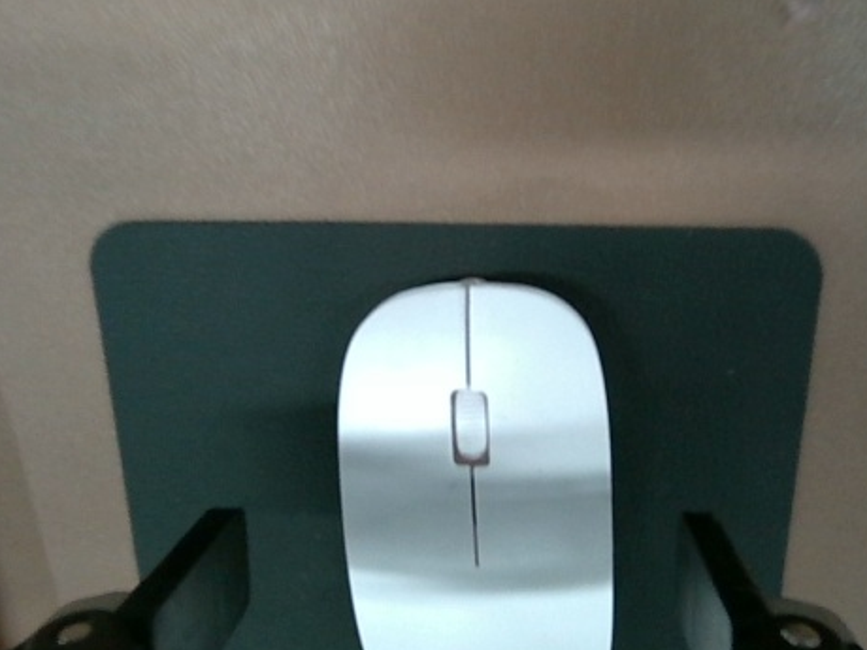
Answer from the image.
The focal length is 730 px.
Question: Is the mouse seen at (474, 417) within a radius of 15 millimeters around the gripper fingertips? Reply YES or NO.
Answer: NO

